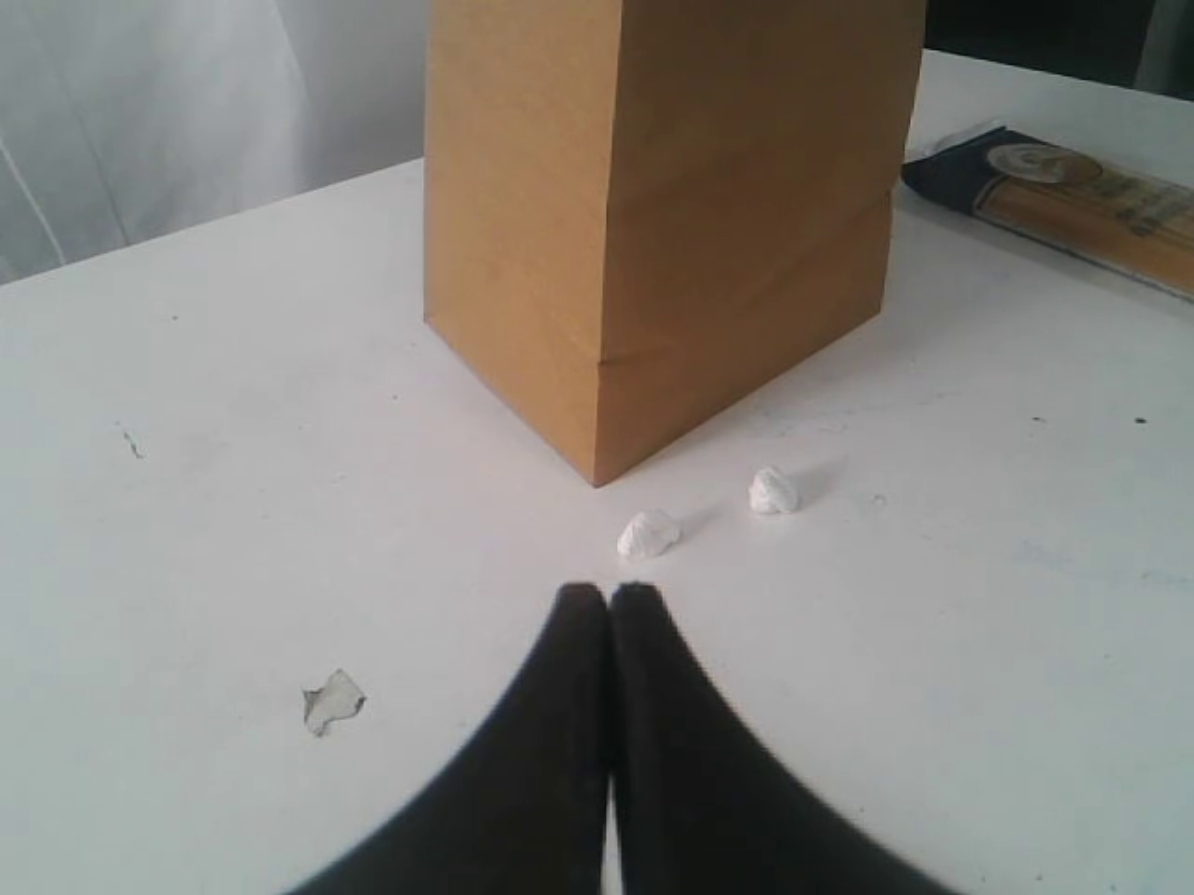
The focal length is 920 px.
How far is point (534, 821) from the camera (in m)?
0.068
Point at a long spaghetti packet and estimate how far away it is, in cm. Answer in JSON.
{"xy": [1122, 219], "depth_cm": 53.5}
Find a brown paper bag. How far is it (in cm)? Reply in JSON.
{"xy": [661, 176], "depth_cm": 34.2}
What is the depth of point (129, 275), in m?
0.654
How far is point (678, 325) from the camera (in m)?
0.390
